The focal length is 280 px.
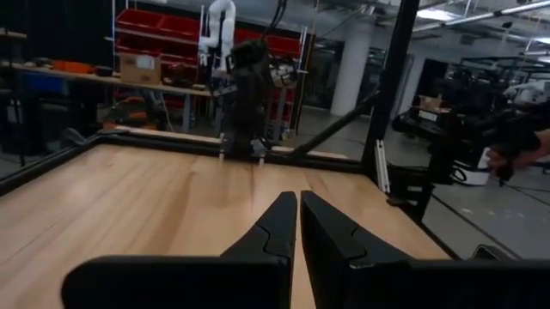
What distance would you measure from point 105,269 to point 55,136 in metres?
3.261

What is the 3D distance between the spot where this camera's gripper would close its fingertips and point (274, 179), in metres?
0.566

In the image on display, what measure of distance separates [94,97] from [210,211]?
3.110 metres

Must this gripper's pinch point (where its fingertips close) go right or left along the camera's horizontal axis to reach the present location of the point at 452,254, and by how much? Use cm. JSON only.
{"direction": "right", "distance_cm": 29.5}

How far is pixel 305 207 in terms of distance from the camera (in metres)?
0.094

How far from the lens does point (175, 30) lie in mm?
4308

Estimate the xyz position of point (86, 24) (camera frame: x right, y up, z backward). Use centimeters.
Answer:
(-274.8, 191.8, -396.9)

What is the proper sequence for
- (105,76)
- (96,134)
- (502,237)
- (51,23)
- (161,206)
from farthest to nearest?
1. (51,23)
2. (105,76)
3. (502,237)
4. (96,134)
5. (161,206)

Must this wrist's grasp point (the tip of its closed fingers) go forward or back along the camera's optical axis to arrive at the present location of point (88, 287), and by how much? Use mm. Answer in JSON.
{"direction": "back", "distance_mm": 75}

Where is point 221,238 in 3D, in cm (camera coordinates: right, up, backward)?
(-8.3, -12.1, -41.4)

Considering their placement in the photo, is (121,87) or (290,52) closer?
(121,87)

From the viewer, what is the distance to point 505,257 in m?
0.388

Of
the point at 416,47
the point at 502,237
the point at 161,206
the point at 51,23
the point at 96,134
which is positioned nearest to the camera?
the point at 161,206

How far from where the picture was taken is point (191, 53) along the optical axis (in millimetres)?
4392

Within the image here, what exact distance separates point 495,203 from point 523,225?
0.486m

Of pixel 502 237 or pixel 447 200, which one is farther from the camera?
pixel 447 200

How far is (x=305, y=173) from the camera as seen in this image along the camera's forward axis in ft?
2.458

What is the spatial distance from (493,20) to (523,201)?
321.1cm

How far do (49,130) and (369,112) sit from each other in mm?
2932

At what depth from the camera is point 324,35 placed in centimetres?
529.0

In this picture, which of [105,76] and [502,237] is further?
[105,76]

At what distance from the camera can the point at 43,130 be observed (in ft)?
8.297

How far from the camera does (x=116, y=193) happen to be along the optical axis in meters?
0.494

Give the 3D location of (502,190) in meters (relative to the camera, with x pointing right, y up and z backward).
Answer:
(3.097, -0.453, -3.779)

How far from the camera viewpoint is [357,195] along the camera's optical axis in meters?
0.664

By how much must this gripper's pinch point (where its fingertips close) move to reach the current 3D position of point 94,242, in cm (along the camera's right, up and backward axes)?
(-24.9, -9.3, -25.1)

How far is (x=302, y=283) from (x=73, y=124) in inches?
116.05
